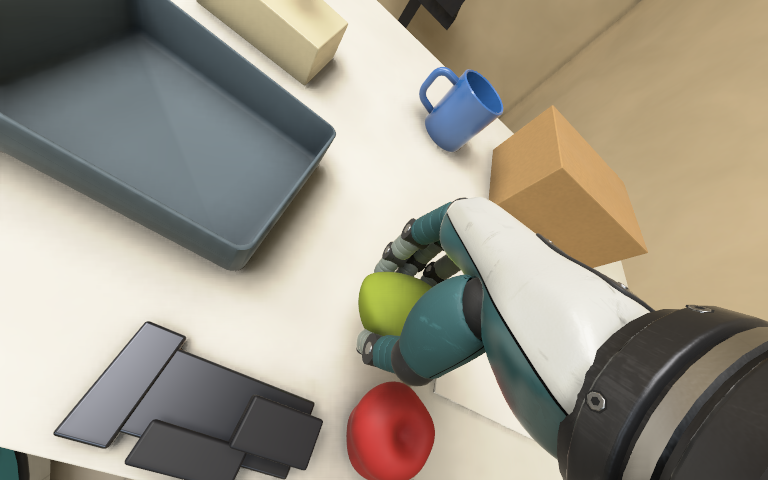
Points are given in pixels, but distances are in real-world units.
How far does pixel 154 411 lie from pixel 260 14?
0.35 m

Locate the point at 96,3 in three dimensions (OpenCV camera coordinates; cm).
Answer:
(-20.9, -17.2, 20.1)

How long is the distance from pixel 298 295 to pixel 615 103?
1.87m

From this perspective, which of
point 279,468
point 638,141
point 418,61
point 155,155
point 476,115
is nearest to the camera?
point 279,468

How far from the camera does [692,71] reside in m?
1.15

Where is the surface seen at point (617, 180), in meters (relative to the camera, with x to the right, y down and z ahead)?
(0.421, -0.107, 0.500)

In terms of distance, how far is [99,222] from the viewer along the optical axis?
181 mm

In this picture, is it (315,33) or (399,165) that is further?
(399,165)

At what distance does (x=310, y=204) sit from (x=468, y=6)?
2.41 metres

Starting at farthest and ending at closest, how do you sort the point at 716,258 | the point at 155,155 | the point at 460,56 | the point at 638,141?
the point at 460,56 → the point at 638,141 → the point at 716,258 → the point at 155,155

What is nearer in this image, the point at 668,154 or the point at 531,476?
the point at 531,476

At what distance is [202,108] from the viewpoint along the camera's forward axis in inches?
9.71

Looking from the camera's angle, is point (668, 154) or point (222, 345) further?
point (668, 154)

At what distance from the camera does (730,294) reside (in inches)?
28.16

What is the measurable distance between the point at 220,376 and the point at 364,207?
0.652ft

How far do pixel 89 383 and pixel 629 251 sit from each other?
0.62 meters

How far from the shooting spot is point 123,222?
0.19m

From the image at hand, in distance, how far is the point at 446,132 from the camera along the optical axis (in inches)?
16.42

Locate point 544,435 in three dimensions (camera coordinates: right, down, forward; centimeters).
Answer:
(3.8, 4.7, 6.6)

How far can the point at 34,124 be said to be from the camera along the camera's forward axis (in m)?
0.18

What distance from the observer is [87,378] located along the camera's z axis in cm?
15.2

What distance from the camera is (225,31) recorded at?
0.978 ft

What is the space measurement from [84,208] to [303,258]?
144 mm
